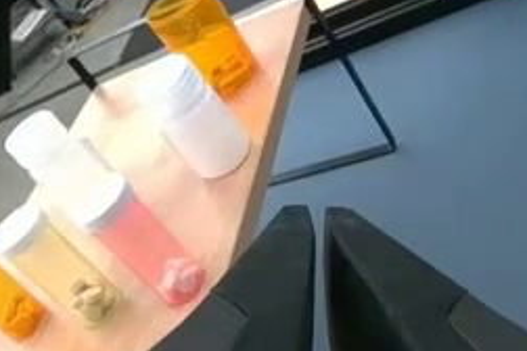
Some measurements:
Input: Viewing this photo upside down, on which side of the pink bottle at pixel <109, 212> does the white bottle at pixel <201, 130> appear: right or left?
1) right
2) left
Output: 2) left
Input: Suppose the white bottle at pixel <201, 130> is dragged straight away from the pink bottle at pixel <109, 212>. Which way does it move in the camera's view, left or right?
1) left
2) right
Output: 2) right
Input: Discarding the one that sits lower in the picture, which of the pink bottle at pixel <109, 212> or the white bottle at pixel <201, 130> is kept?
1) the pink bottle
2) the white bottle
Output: 2) the white bottle
